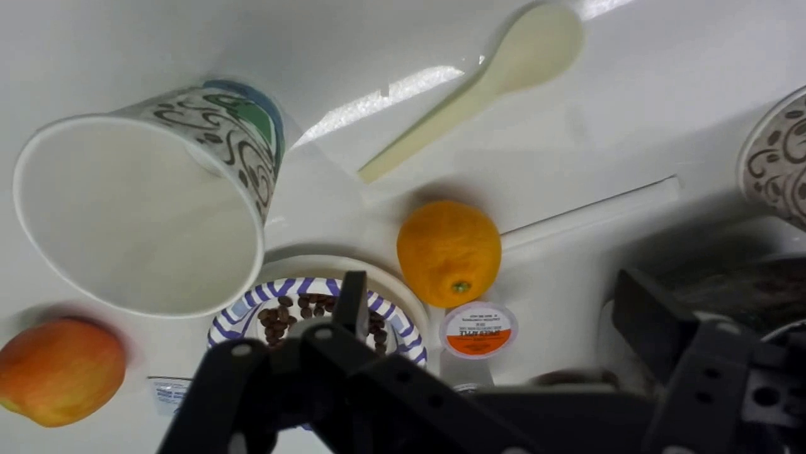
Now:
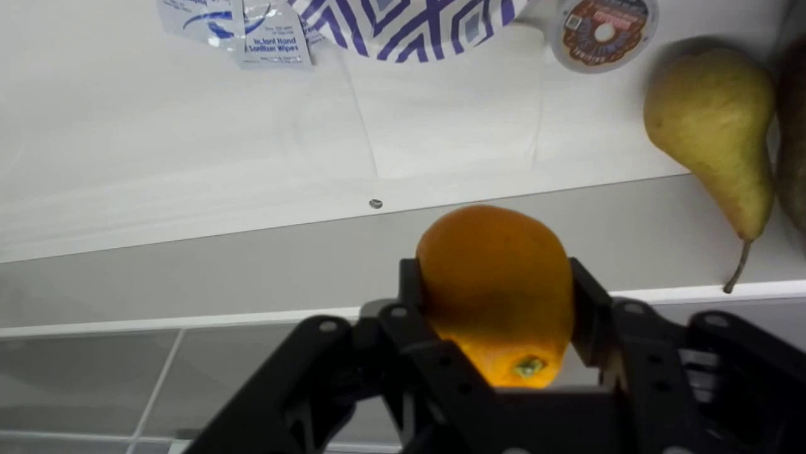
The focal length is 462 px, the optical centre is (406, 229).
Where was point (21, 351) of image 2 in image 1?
out of view
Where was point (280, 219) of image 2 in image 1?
out of view
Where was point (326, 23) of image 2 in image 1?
hidden
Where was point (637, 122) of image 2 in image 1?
hidden
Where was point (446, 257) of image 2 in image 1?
moved
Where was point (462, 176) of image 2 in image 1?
out of view
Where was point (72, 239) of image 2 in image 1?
out of view
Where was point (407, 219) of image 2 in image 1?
out of view
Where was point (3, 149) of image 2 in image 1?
out of view
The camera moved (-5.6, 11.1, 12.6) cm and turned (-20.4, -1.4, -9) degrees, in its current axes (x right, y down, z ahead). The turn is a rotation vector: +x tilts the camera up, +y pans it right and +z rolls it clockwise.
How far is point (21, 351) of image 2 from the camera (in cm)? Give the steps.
Match in image 1: out of view, so can't triangulate
Depth ~ 75.0 cm
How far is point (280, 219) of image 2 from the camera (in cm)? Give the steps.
Match in image 1: out of view, so can't triangulate
Depth ~ 47.0 cm
